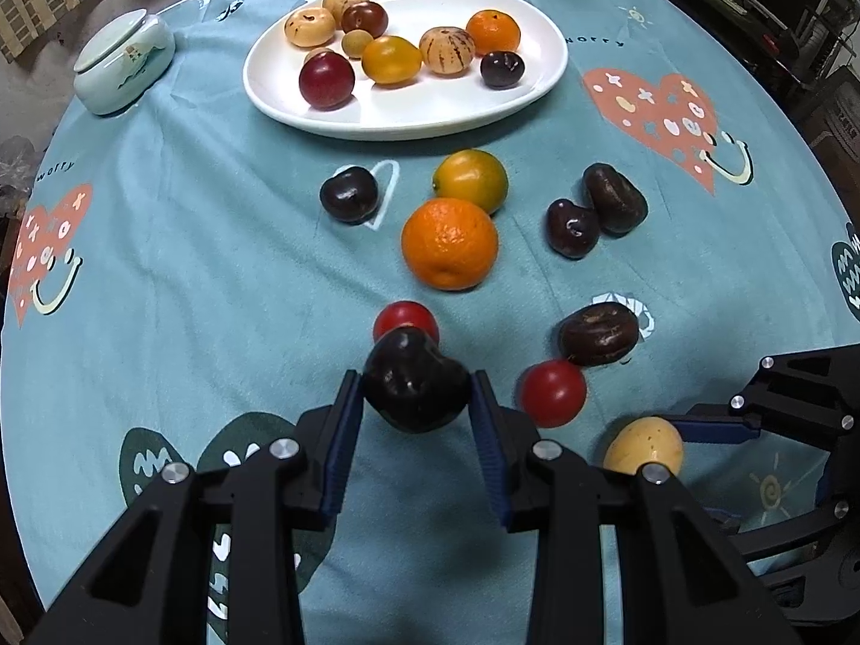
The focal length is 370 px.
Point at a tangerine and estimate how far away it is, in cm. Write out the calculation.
Pixel: (449, 238)
Edge pixels: (401, 244), (498, 244)
Size in pixels = 498 - 401 = 97 px
Real size ≈ 4.5 cm
Distance = focal length · real size / size in pixels = 370 · 4.5 / 97 = 17.2 cm
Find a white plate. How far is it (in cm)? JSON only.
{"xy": [429, 107], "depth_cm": 23.4}
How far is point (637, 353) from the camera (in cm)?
17.2
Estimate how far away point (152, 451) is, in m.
0.16
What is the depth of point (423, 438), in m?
0.16
